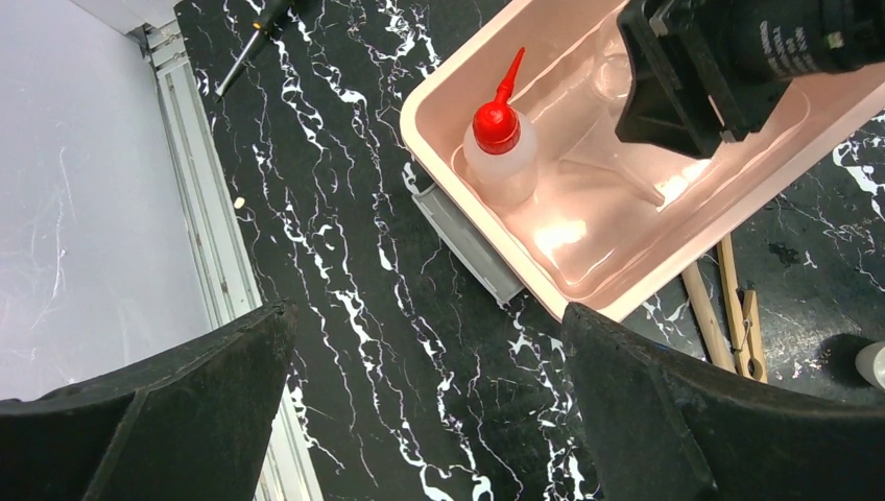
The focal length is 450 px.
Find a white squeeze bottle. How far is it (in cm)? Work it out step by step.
Location: (499, 136)
Endpoints: (464, 134), (531, 125)
Apparent size = sqrt((531 - 464)^2 + (134 - 125)^2) = 68 px
True size ≈ 5.1 cm
Distance from the camera = focal length * true size / apparent size = 450 * 5.1 / 68 = 33.8 cm
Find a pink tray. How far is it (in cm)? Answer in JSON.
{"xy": [610, 230], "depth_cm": 42.4}
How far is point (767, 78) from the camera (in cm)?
22.0
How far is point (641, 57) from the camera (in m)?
0.24
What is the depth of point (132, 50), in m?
0.61
